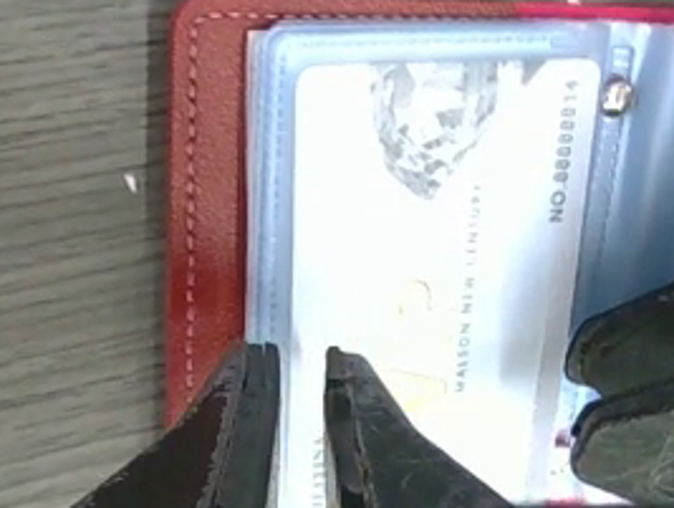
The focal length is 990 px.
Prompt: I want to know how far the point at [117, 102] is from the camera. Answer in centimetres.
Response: 14.8

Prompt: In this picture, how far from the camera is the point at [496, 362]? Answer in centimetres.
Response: 18.2

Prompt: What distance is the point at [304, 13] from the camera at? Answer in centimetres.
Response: 15.3

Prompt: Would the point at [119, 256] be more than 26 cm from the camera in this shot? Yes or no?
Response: no

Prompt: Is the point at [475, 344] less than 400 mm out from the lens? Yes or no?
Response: yes

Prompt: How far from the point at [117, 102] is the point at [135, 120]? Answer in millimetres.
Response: 4

